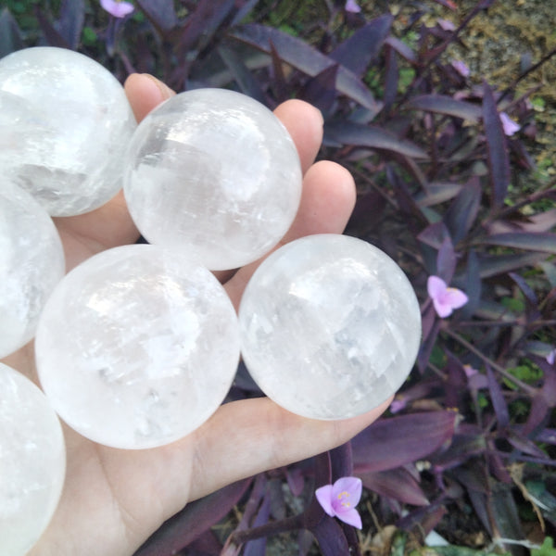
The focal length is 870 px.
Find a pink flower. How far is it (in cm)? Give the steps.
Pixel: (342, 499)
Opposite edges: (332, 485), (360, 527)
Apparent size = sqrt((360 - 332)^2 + (527 - 485)^2) = 50 px
Physical size: about 2.3 cm
Distance from the camera = focal length * physical size / apparent size = 870 * 2.3 / 50 = 40.0 cm
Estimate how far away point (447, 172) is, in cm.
61.9
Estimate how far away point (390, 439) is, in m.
0.44
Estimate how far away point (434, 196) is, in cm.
55.6
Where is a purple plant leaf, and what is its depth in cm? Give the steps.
Pixel: (305, 60)
Opposite edges: (242, 25), (381, 105)
Apparent size = sqrt((381 - 242)^2 + (105 - 25)^2) = 160 px
Physical size: about 9.6 cm
Distance from the camera = focal length * physical size / apparent size = 870 * 9.6 / 160 = 52.2 cm
